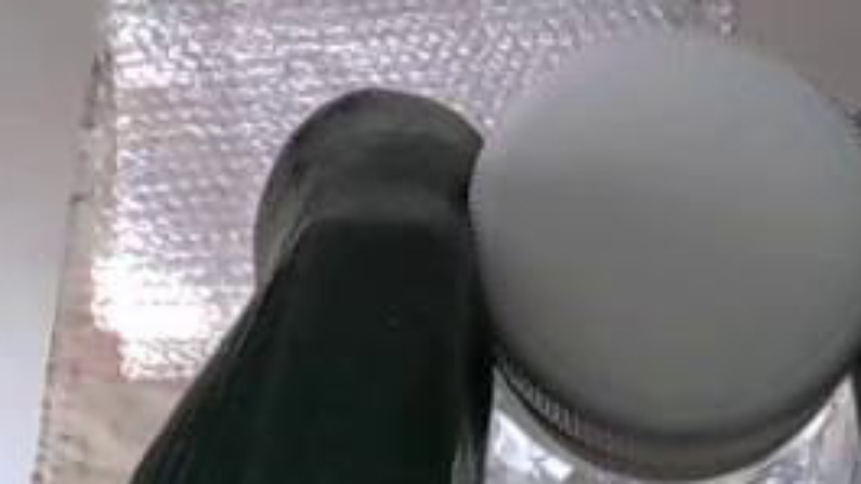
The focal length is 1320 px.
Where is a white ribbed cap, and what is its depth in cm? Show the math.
Location: (677, 203)
Edges: (640, 37), (733, 466)
Size in the image = √((733 - 640)² + (466 - 37)²) = 439 px
Physical size ≈ 2.8 cm
Depth = focal length · physical size / size in the image = 1320 · 2.8 / 439 = 8.4 cm
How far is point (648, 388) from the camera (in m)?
0.08
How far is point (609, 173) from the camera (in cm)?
8.2
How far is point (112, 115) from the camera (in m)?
0.69
